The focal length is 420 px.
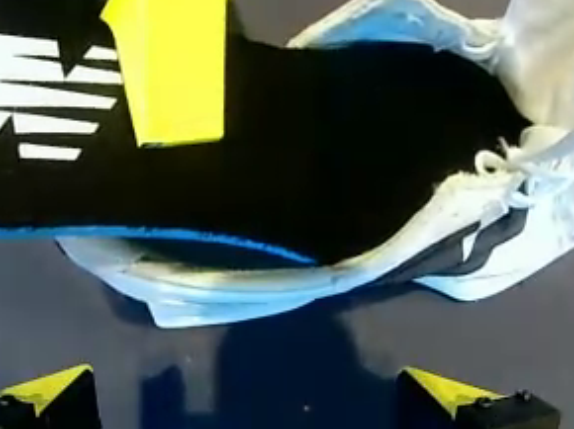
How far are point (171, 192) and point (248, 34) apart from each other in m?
0.191

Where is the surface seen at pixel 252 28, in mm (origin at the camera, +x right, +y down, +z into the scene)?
(-20, -116, 241)

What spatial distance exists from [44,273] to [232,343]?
0.114m

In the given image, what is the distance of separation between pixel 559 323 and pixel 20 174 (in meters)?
0.256

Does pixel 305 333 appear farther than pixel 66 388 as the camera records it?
Yes

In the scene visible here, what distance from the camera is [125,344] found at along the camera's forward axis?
0.196 metres

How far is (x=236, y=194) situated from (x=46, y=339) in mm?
178

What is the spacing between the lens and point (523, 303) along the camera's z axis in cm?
20.1

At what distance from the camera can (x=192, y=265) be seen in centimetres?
11.6

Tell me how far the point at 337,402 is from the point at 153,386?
3.68 inches

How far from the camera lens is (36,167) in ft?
0.221

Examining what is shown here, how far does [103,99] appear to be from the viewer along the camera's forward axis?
7.7cm

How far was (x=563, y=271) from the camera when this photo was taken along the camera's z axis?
8.07 inches

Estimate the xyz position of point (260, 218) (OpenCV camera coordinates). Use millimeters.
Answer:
(-6, 1, 90)

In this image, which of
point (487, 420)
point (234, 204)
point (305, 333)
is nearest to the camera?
point (487, 420)

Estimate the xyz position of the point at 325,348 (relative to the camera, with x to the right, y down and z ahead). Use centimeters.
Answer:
(2.0, 6.6, 19.7)

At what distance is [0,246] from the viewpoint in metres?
0.207

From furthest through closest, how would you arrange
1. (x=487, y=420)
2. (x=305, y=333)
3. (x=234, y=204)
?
(x=305, y=333) > (x=234, y=204) > (x=487, y=420)

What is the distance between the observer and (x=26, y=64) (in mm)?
68

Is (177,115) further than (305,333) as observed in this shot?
No

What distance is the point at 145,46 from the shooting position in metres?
0.074
